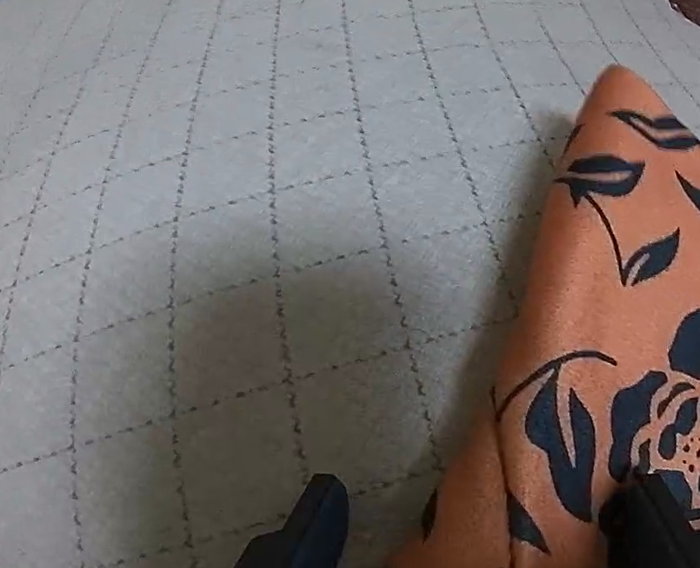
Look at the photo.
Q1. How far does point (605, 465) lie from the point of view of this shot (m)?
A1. 0.104 m.

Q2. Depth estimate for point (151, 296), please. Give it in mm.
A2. 158 mm.

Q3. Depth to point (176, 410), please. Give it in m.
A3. 0.137 m.

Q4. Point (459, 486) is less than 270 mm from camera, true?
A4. Yes.

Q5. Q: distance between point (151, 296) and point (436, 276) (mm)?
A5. 88 mm.

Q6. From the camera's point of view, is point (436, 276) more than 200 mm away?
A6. No.

